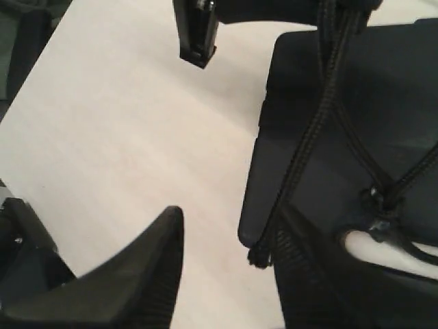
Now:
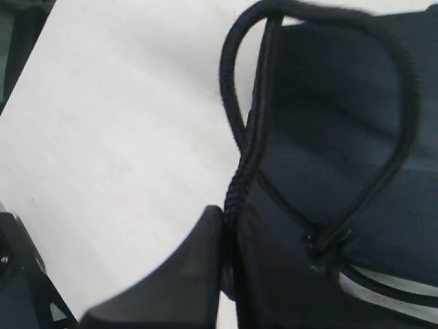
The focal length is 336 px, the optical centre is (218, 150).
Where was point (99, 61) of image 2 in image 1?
[112, 57]
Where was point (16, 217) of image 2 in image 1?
[25, 203]
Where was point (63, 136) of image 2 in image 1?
[76, 126]
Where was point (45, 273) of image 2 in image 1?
[56, 253]
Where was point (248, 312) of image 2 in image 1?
on the gripper
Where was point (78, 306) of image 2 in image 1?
hidden
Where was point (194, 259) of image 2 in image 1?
on the gripper
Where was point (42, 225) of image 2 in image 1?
[53, 210]
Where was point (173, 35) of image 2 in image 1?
hidden
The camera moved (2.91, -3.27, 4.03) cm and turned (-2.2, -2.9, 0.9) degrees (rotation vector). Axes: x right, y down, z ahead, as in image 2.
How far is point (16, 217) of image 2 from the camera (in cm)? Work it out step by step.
Match in image 1: (25, 203)
Lens distortion: small
Without the rotation = (25, 203) rotated by (2.2, 2.9, -0.9) degrees = (49, 191)
Parallax in x = 49 - 16 = 33 px
Pixels from centre = 49 - 218 = -169 px
Depth = (focal length * move right - pixels from centre * move ahead) / parallax = (336 * 2.91 - (-169) * 4.03) / 33 = (977.76 - (-681.07)) / 33 = 1658.83 / 33 = 50.3 cm
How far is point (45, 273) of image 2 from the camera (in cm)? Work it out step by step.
Match in image 1: (56, 253)
Lens distortion: small
Without the rotation = (56, 253) rotated by (2.2, 2.9, -0.9) degrees = (80, 239)
Parallax in x = 80 - 45 = 35 px
Pixels from centre = 80 - 218 = -138 px
Depth = (focal length * move right - pixels from centre * move ahead) / parallax = (336 * 2.91 - (-138) * 4.03) / 35 = (977.76 - (-556.14)) / 35 = 1533.9 / 35 = 43.8 cm
